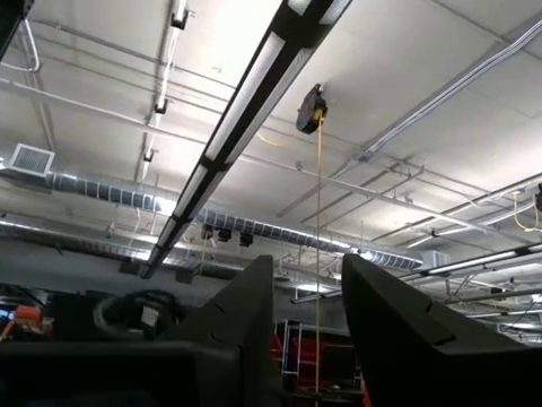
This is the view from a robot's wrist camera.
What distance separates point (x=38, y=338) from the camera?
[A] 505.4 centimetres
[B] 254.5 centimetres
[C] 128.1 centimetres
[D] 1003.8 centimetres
[B] 254.5 centimetres
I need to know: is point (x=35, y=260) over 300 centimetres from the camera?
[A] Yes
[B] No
[A] Yes
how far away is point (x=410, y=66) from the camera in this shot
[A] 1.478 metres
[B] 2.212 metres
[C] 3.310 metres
[B] 2.212 metres
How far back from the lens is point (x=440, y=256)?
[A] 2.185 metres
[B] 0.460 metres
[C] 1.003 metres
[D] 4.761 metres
[D] 4.761 metres
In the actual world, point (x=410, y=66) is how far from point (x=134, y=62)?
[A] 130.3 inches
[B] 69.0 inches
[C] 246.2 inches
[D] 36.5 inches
[B] 69.0 inches
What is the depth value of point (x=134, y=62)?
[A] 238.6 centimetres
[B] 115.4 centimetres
[A] 238.6 centimetres
